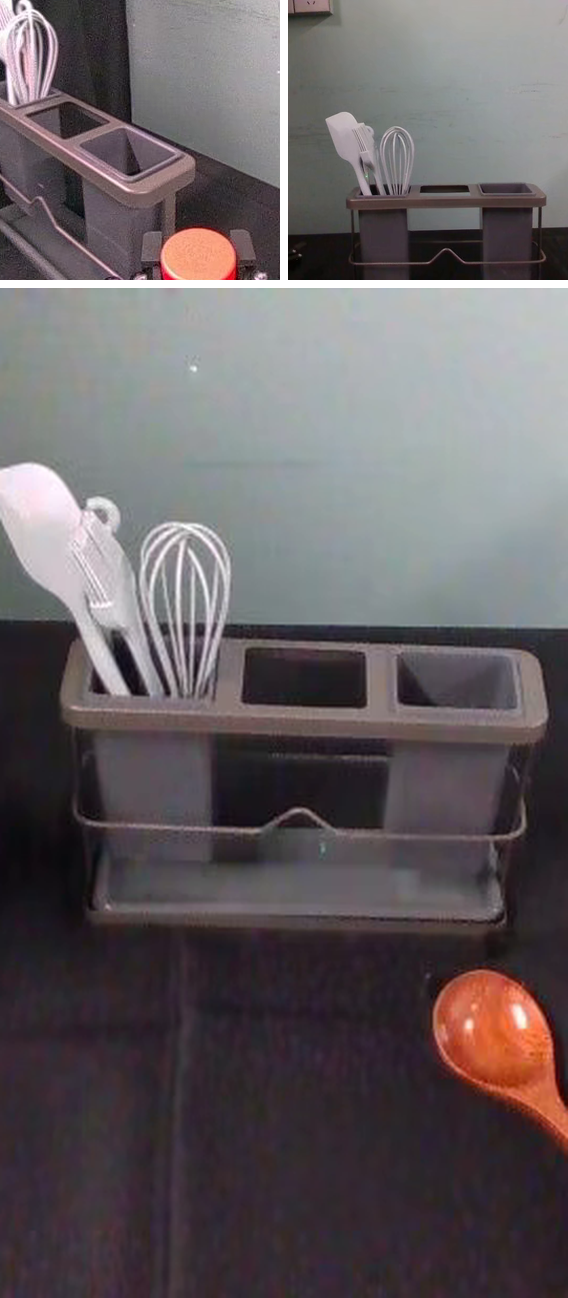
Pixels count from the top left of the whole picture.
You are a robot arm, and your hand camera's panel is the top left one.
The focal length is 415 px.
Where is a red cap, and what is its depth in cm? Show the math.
Location: (199, 274)
Opposite edges: (161, 277), (236, 277)
Size in the image = 236 - 161 = 75 px
Physical size: about 2.3 cm
Depth = focal length * physical size / size in the image = 415 * 2.3 / 75 = 12.7 cm
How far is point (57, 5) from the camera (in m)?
1.005
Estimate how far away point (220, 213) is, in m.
0.485
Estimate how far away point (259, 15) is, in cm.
81.1
